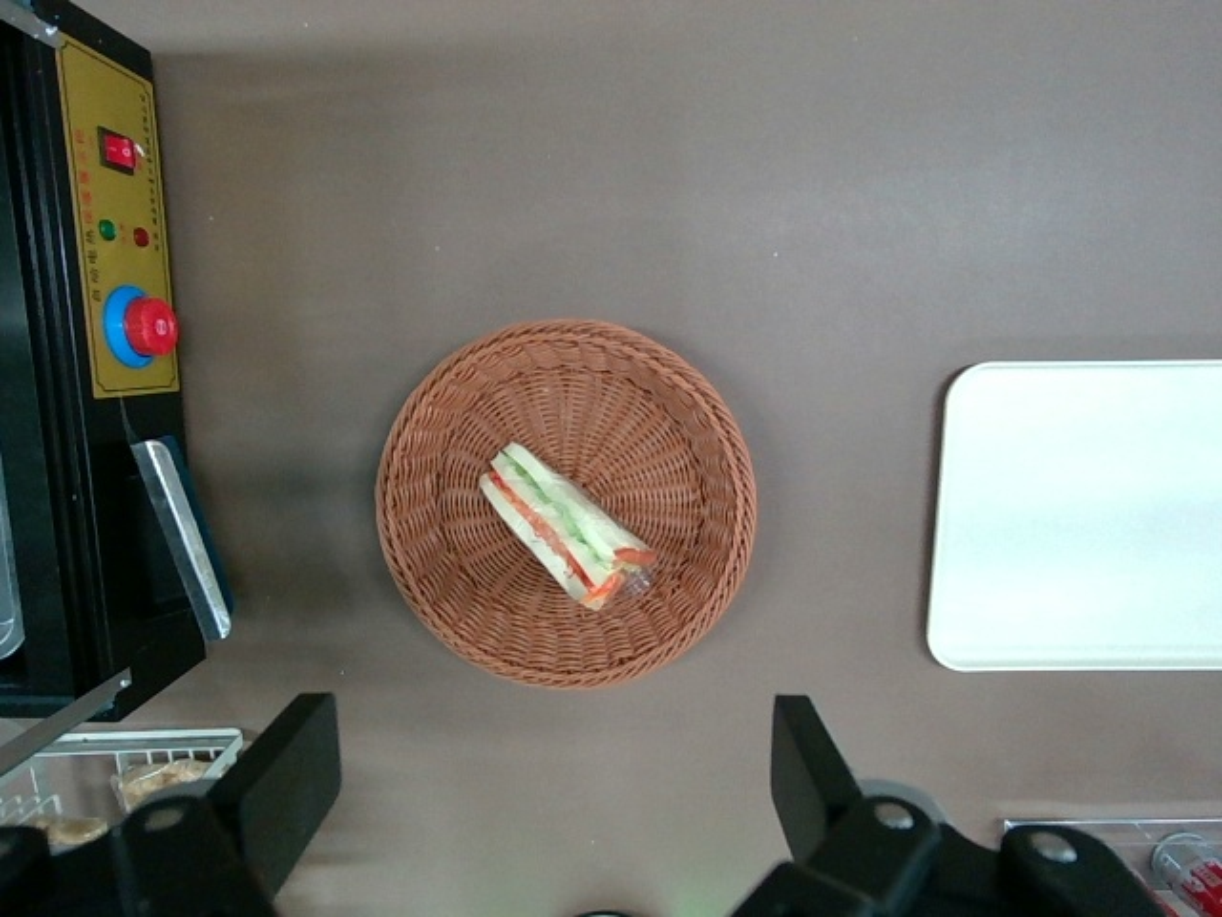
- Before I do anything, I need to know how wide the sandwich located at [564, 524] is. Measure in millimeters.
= 57
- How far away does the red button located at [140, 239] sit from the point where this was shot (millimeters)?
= 546
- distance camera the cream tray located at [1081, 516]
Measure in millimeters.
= 614
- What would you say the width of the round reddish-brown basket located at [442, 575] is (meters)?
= 0.290
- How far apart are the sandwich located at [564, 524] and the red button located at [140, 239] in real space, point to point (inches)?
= 15.0
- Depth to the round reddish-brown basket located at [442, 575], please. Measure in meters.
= 0.610
